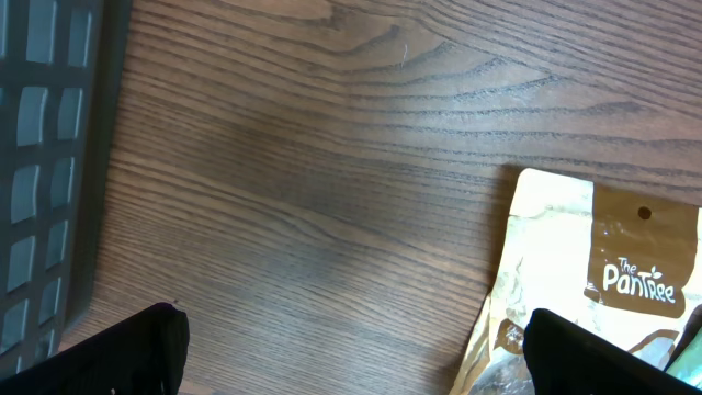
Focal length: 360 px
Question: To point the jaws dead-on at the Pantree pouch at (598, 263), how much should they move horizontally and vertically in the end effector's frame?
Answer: 133 mm to the right; 43 mm down

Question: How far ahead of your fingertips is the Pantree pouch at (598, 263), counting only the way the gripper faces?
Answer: roughly 85 mm

